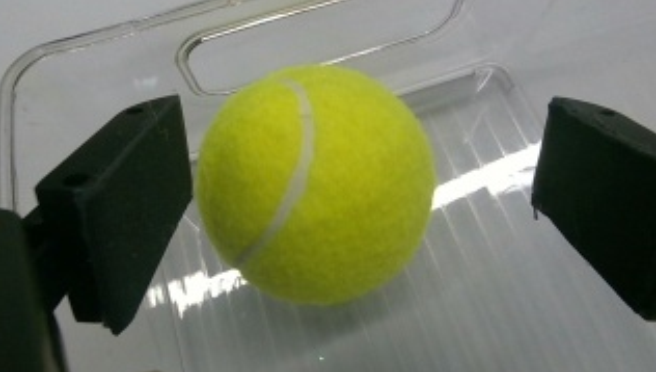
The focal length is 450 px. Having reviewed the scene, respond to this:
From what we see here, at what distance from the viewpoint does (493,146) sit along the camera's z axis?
17.2cm

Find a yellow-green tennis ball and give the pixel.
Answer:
(314, 183)

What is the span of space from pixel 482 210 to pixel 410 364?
2.34 inches

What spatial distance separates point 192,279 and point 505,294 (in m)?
0.109

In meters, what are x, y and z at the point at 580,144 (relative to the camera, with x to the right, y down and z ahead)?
(0.049, -0.008, 0.086)

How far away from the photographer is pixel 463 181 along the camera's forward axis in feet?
0.552

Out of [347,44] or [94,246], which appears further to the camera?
[347,44]

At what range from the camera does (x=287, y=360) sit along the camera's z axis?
0.500 ft

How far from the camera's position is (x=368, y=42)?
188 millimetres

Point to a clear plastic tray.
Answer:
[331, 1]

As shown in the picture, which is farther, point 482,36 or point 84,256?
point 482,36

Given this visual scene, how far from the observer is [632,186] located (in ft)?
0.250

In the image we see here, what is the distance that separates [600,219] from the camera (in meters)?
0.083

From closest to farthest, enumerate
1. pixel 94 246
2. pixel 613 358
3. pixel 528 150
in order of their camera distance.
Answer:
pixel 94 246
pixel 613 358
pixel 528 150

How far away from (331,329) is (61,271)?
9.8cm

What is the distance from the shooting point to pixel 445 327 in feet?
0.502

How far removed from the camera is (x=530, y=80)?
18.1cm

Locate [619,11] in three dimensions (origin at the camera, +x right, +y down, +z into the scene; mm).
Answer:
(128, -76, 190)

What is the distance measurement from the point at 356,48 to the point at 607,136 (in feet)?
0.407
